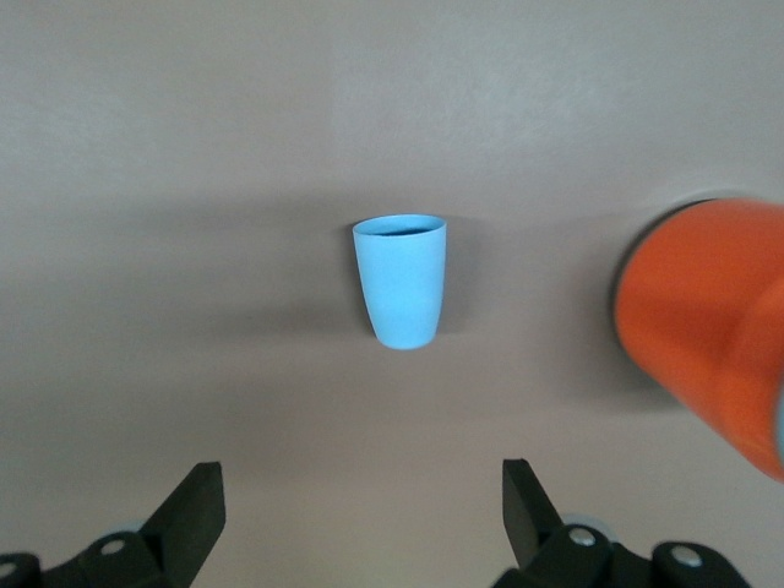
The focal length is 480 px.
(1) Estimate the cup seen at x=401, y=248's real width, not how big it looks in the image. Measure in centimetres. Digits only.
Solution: 6.9
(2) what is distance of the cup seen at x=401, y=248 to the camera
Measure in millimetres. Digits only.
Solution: 365
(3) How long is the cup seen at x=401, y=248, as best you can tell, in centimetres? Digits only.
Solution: 12.0
